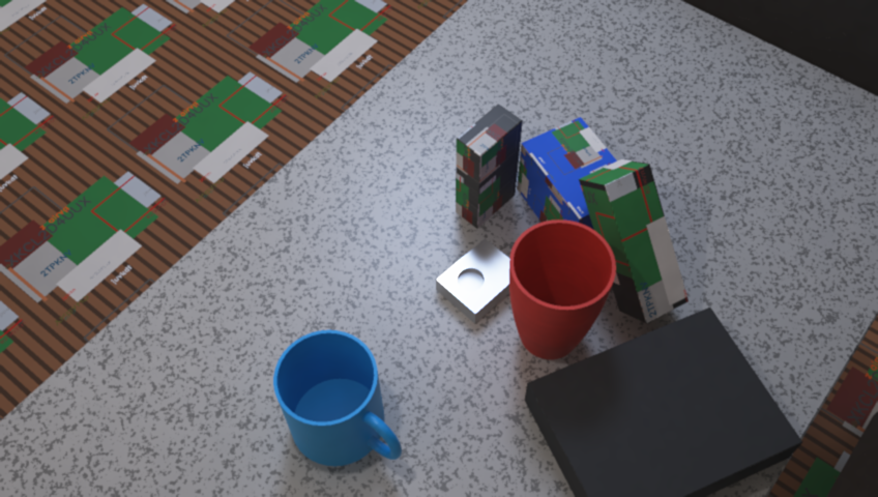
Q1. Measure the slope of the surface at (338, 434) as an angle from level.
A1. Approx. 90 deg.

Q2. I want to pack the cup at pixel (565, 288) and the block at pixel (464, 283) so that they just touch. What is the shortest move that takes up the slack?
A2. Approx. 2.5 cm.

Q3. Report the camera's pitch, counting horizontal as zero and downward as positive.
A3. Approx. 57 deg.

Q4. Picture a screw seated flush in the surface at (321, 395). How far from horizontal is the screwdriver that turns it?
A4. Approx. 90 deg.

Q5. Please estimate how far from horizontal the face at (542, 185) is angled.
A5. Approx. 90 deg.

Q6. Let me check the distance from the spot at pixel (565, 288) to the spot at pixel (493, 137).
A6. Approx. 16.2 cm.

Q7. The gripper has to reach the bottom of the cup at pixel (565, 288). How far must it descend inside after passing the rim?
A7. Approx. 12.4 cm.

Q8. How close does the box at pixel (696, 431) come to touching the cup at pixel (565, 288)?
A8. Approx. 1.6 cm.

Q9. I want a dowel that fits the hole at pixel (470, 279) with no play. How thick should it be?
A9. Approx. 2.7 cm.

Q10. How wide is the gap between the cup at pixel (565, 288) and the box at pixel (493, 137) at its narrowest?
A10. Approx. 9.6 cm.

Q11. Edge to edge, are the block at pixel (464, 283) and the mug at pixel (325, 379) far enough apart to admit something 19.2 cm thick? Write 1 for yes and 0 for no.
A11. 0

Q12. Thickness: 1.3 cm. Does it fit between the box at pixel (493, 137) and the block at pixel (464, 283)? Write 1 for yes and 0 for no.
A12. 1

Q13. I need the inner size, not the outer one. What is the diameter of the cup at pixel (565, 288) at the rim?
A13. Approx. 8.5 cm.

